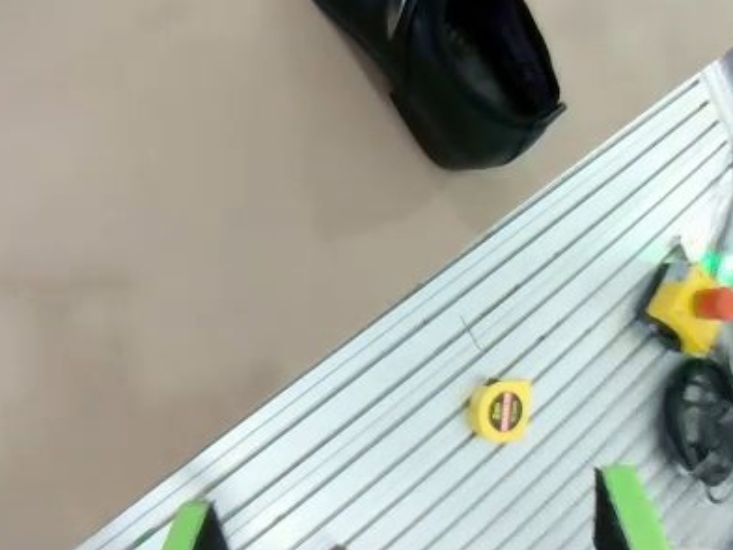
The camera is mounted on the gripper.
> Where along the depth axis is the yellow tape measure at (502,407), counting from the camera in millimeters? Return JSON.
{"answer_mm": 621}
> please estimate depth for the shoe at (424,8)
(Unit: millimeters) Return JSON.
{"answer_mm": 372}
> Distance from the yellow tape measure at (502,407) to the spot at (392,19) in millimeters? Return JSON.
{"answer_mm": 382}
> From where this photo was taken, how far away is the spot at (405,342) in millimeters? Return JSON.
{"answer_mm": 603}
